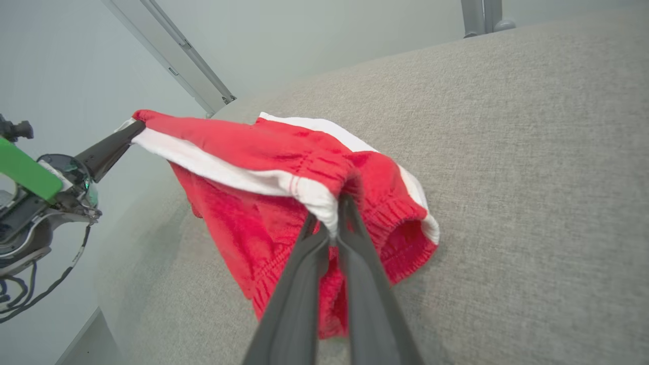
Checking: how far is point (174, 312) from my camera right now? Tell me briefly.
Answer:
224mm or so.
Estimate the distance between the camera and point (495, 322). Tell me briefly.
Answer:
Maybe 109mm.
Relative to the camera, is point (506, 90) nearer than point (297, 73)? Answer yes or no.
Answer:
yes
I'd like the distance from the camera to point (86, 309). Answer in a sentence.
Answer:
The depth is 749mm.
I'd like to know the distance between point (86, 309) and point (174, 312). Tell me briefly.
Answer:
853mm or so.
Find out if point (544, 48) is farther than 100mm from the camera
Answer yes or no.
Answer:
yes
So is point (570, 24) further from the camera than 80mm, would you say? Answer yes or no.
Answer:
yes
